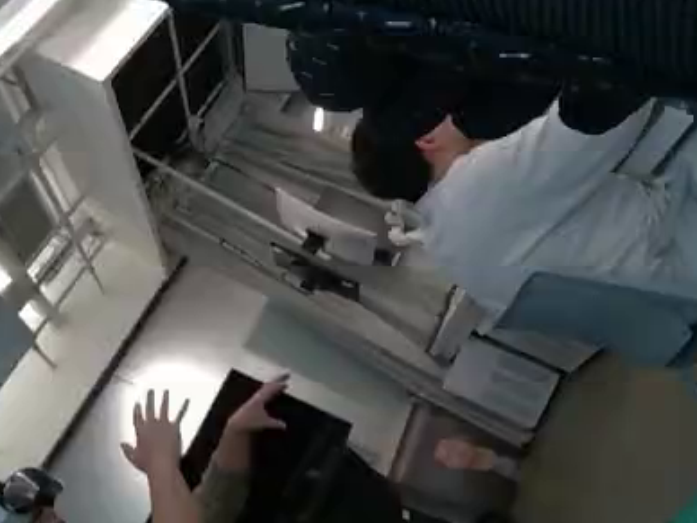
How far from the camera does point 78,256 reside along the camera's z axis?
4569 mm

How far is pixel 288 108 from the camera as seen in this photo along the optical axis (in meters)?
5.426

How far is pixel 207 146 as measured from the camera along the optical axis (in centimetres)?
519.4

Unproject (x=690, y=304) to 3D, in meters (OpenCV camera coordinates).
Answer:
(0.622, 0.079, 1.277)

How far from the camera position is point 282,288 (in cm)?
460.4

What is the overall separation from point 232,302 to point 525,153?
3637mm

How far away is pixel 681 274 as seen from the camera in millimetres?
1303

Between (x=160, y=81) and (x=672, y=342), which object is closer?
(x=672, y=342)

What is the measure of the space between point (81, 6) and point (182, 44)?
1.307m

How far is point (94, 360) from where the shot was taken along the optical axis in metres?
4.509

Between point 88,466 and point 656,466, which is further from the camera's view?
point 88,466

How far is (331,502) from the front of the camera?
2.693 metres

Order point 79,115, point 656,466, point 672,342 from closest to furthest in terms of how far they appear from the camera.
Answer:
1. point 672,342
2. point 656,466
3. point 79,115

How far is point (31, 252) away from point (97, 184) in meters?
0.520

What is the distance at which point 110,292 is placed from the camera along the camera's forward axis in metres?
4.684

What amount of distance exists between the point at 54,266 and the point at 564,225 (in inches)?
142.87

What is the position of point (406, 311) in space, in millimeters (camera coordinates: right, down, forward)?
(372, 309, 4555)

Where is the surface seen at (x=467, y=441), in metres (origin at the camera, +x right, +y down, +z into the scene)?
(0.697, 1.032, 4.223)

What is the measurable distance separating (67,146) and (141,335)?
1394mm

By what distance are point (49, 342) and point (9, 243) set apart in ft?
3.027

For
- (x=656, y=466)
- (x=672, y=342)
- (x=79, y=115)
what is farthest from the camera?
(x=79, y=115)

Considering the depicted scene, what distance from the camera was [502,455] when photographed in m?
4.173

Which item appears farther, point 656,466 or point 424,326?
point 424,326
